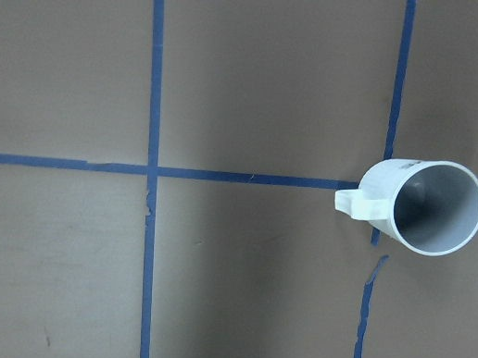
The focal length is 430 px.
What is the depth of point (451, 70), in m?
0.435
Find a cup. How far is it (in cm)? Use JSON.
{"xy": [426, 203], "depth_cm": 45.2}
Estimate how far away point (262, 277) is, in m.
0.465
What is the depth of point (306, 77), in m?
0.426
